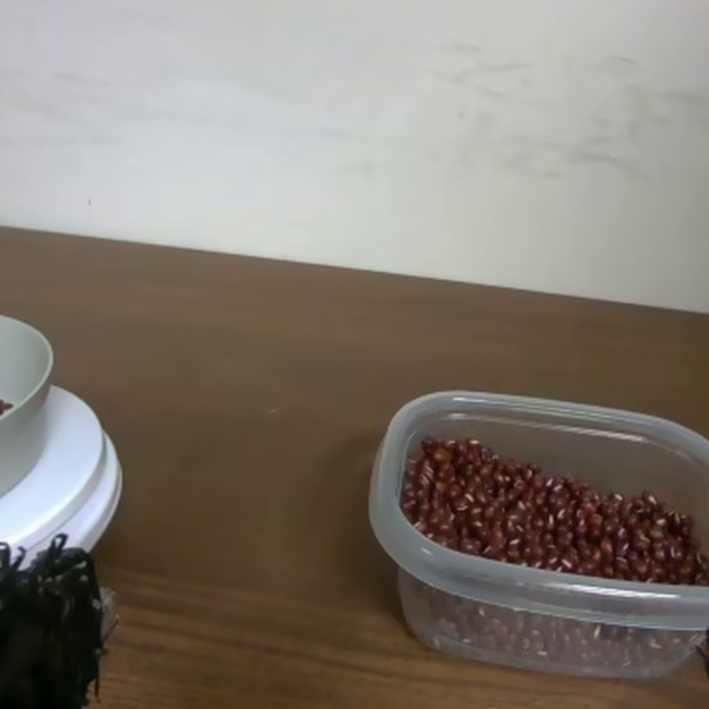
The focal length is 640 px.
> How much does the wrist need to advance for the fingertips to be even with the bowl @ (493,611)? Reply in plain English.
11.0 cm forward.
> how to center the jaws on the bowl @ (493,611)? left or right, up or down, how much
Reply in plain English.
I'd say 2.9 cm to the right and 12.1 cm down.
